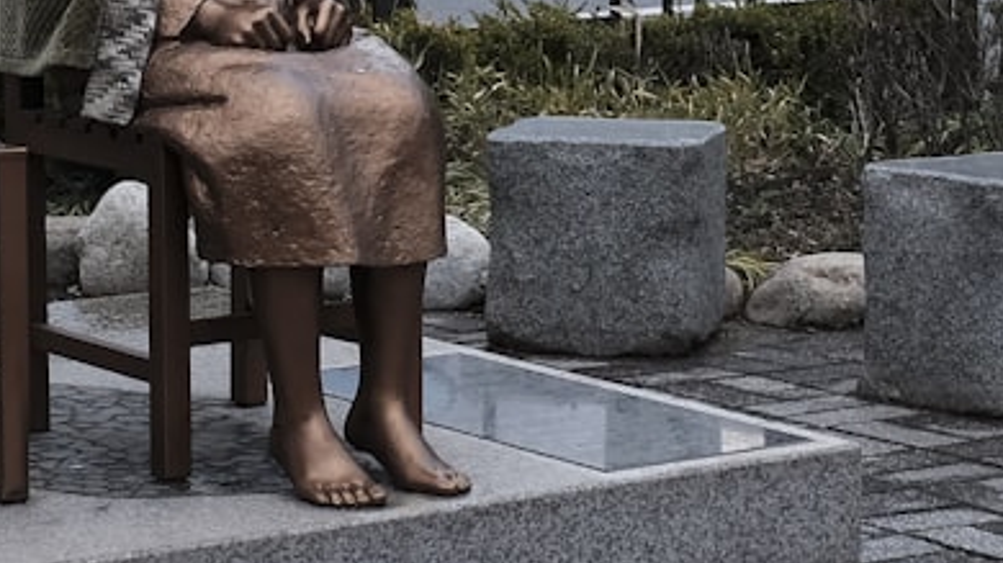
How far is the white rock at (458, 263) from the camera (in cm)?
851.6
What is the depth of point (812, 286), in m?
8.266
